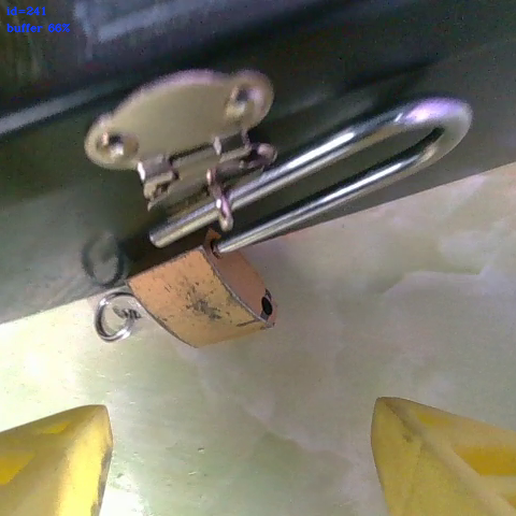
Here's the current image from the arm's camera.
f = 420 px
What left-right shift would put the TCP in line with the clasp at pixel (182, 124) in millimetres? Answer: Left 8 millimeters.
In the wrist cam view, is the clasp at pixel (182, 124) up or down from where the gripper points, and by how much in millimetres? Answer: Up 65 millimeters.
